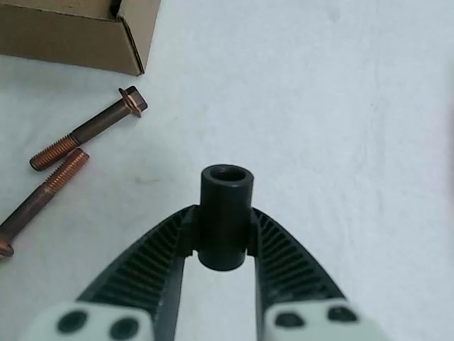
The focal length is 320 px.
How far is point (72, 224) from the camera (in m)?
0.19
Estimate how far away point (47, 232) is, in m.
0.18
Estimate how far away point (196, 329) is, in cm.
17.8
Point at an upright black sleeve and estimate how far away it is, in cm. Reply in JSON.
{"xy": [225, 192], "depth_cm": 11.6}
